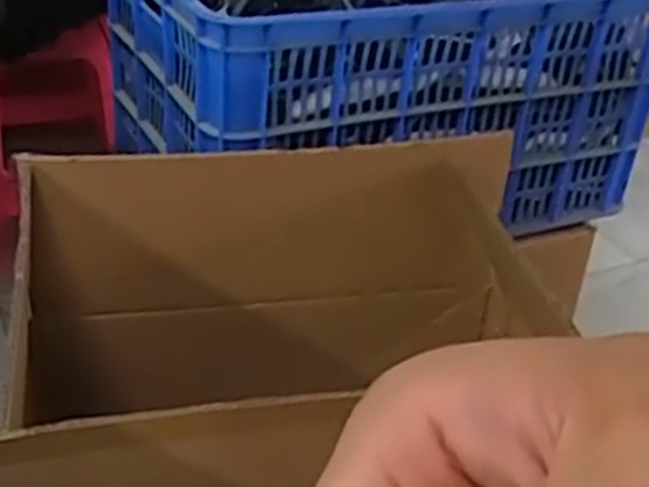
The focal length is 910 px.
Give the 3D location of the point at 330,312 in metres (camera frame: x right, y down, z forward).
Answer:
(0.006, 0.073, 0.959)

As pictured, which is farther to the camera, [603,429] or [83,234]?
[83,234]

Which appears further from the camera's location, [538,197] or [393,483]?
[538,197]

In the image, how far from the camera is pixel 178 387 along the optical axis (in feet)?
3.116

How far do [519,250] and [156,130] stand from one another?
0.434 meters

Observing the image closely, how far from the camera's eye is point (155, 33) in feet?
3.162

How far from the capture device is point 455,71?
928 mm

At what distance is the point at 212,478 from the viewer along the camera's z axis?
0.576 meters

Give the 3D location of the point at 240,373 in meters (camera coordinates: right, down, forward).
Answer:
(-0.088, 0.137, 0.963)

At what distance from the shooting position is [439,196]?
3.019ft

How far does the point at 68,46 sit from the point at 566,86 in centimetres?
83.0

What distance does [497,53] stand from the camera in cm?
93.7

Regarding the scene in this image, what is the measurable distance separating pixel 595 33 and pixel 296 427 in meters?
0.616

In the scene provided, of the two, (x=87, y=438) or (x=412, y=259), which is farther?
(x=412, y=259)

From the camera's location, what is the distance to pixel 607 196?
1115mm

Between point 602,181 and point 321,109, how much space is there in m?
0.403

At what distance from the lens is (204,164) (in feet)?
2.733

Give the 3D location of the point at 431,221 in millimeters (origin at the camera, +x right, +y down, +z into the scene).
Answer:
(109, -22, 932)

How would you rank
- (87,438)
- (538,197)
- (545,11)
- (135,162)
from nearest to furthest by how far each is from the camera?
(87,438)
(135,162)
(545,11)
(538,197)

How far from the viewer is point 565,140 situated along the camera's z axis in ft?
3.415

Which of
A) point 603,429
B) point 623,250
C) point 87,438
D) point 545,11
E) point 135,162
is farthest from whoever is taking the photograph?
point 623,250

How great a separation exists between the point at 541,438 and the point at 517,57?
32.31 inches

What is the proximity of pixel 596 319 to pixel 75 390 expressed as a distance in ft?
3.344
